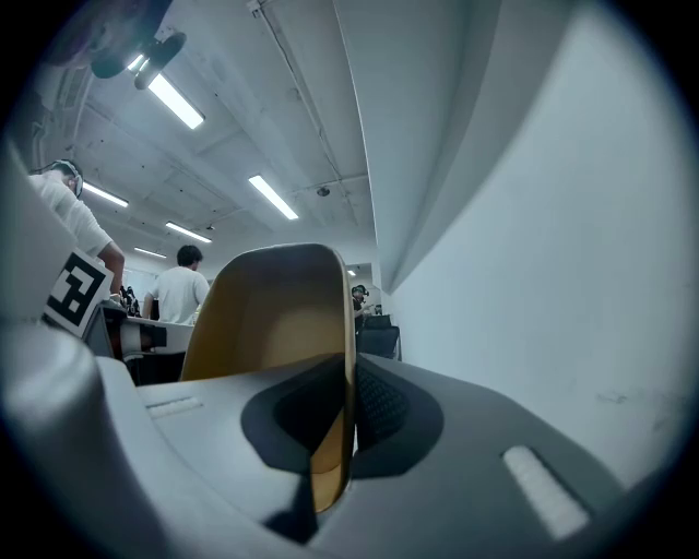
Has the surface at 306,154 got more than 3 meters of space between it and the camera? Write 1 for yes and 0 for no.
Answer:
0
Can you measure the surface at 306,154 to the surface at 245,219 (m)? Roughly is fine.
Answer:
Around 2.5 meters.
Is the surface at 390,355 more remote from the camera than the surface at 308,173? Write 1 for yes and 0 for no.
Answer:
0
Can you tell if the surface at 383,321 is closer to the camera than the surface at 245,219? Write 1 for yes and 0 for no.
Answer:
1
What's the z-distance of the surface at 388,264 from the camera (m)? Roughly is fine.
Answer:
Around 1.3 meters.
